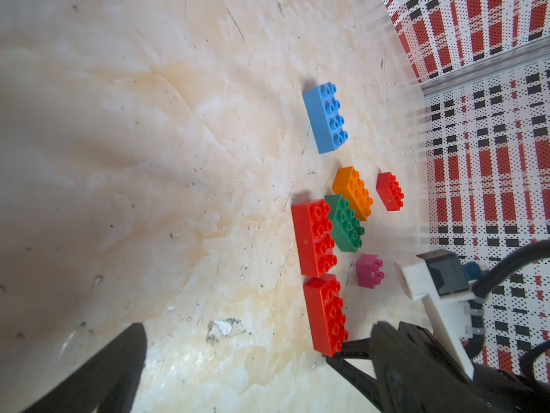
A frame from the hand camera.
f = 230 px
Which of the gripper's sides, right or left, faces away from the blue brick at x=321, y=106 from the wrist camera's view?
Left.

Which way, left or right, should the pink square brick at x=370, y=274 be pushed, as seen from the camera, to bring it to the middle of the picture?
Left.

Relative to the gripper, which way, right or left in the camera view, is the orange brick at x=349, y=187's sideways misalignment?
Right.

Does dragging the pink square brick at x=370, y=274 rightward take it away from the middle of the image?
Yes.

